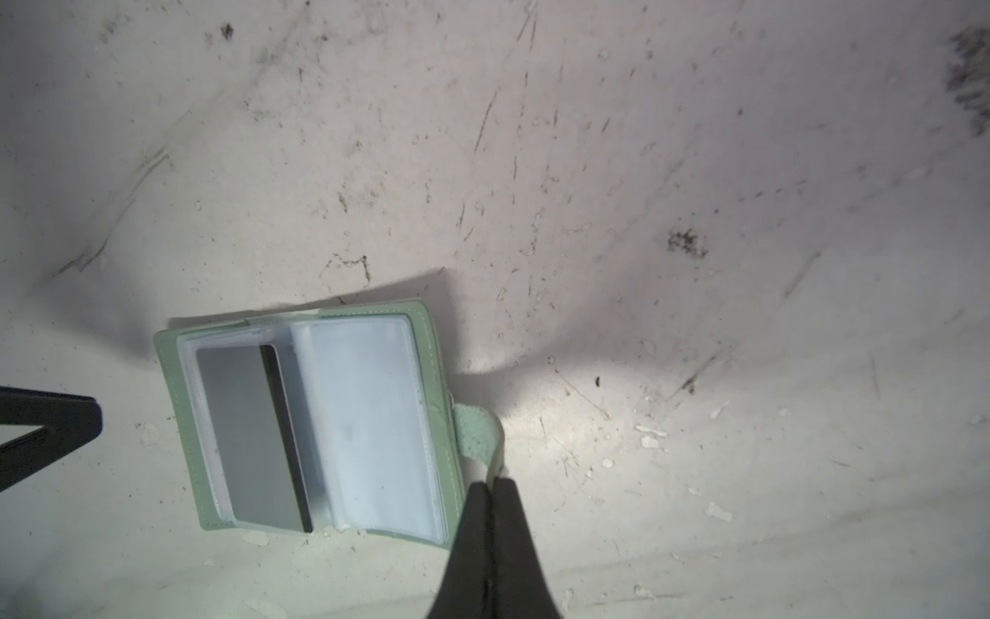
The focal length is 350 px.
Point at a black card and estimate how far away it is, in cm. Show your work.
Position in the image: (251, 434)
Endpoints: (234, 347), (271, 525)
Size in pixels = √((271 − 234)² + (525 − 347)²) = 182 px
Real size ≈ 8.5 cm
Distance from the camera = focal length × real size / size in pixels = 350 × 8.5 / 182 = 16.3 cm
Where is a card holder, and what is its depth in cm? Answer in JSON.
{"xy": [369, 419], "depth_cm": 15.0}
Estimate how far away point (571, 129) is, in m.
0.123
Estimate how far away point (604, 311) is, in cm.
13.1
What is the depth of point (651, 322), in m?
0.128
